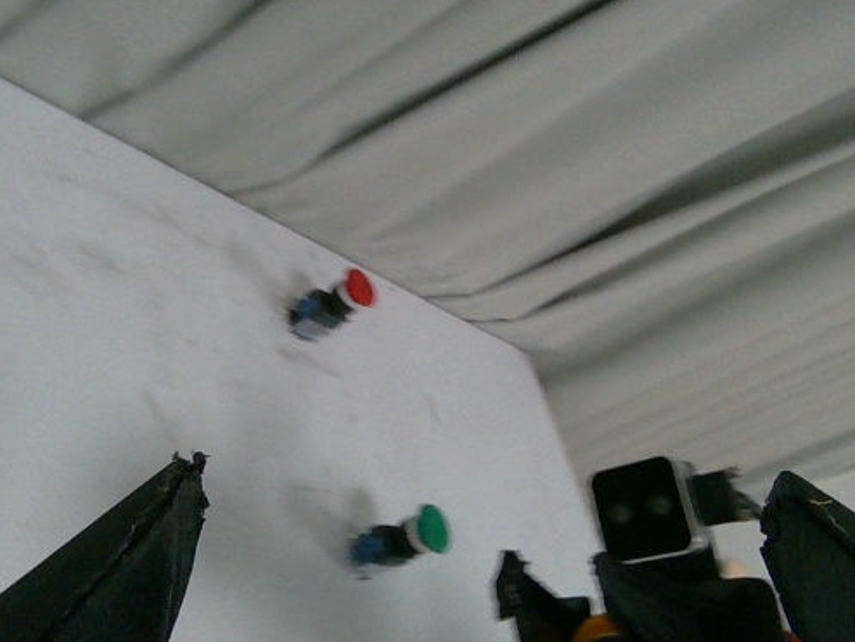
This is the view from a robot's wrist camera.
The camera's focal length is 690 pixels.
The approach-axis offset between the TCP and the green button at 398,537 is 28.9 centimeters.
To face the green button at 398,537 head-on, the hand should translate 1.9 centimeters left and 33.0 centimeters down.
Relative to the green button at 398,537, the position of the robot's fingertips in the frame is higher.
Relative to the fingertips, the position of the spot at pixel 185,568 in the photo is lower.
